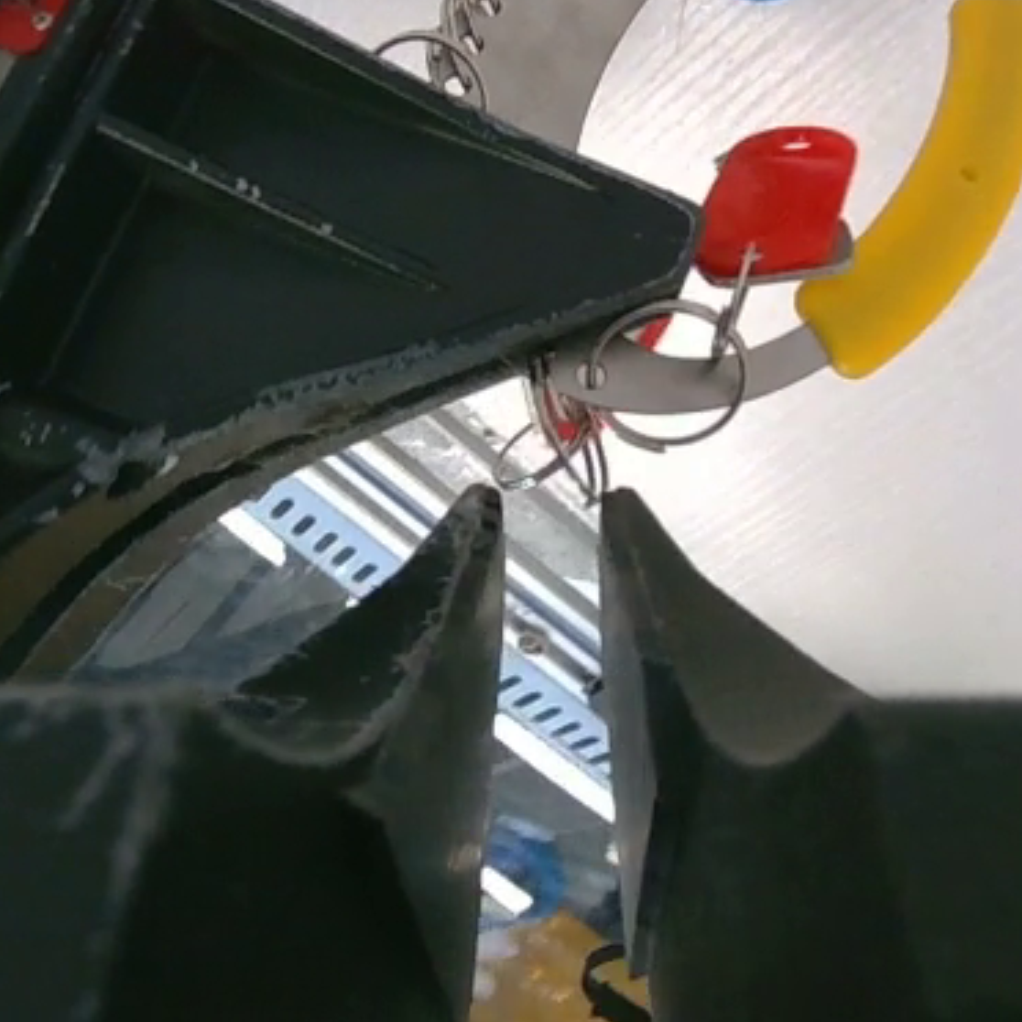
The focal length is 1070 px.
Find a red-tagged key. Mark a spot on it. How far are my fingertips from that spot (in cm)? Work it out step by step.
Where the fingertips would meet: pixel (551, 502), depth ≈ 14.9 cm
Red-tagged key: pixel (773, 204), depth ≈ 14.8 cm
Forward = object depth - fingertip depth = 14.8 - 14.9 = -0.1 cm
Right of the fingertips ≈ 3.1 cm
Down from the fingertips ≈ -4.1 cm
Distance = √(forward² + right² + down²) = √((-0.1)² + 3.1² + (-4.1)²) = 5.1 cm
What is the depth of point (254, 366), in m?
0.136
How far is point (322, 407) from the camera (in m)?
0.142
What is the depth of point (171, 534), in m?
0.160
